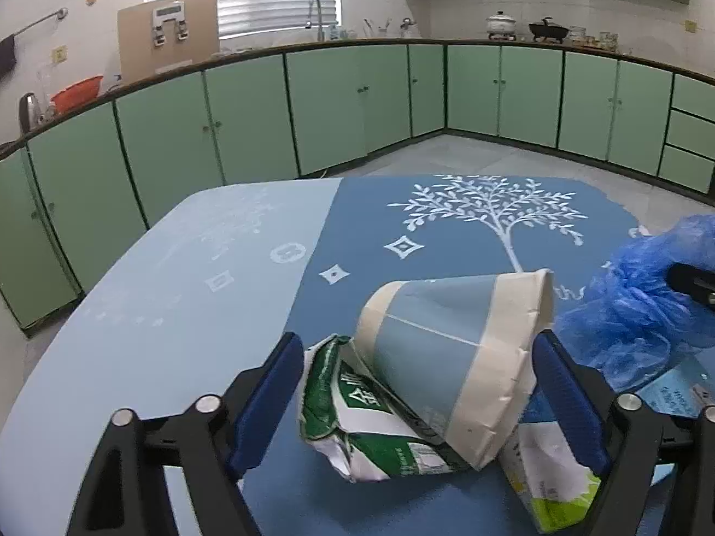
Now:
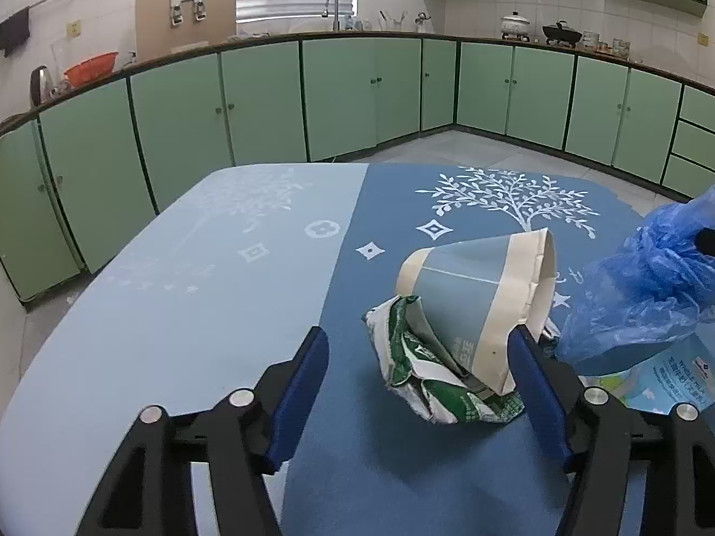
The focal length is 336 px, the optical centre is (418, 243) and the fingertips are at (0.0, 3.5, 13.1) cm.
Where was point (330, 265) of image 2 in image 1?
[293, 291]
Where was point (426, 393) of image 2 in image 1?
[350, 447]
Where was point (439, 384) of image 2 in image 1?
[369, 437]
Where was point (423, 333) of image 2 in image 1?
[364, 375]
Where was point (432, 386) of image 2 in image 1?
[359, 439]
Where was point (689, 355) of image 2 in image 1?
[685, 383]
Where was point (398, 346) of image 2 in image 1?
[323, 393]
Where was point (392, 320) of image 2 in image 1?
[316, 365]
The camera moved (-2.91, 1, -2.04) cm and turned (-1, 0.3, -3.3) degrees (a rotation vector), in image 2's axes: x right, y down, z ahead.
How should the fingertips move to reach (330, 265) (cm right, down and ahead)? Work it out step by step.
Same point in image 1: (293, 291)
Lens distortion: too large to triangulate
Depth ≈ 25.9 cm
Right of the camera ≈ -6.9 cm
Down from the camera ≈ 1.8 cm
From the fingertips = (right, down, depth) - fingertips = (-6.9, 1.8, 25.9) - (0.0, 3.5, 13.1) = (-6.9, -1.7, 12.8) cm
Between the fingers? no
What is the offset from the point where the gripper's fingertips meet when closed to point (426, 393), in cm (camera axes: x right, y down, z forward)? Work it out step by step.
Same point in image 1: (350, 447)
Lens distortion: too large to triangulate
Depth ≈ 11.5 cm
Right of the camera ≈ 0.3 cm
Down from the camera ≈ 5.5 cm
From the fingertips = (right, down, depth) - fingertips = (0.3, 5.5, 11.5) - (0.0, 3.5, 13.1) = (0.3, 2.0, -1.6) cm
Between the fingers? maybe
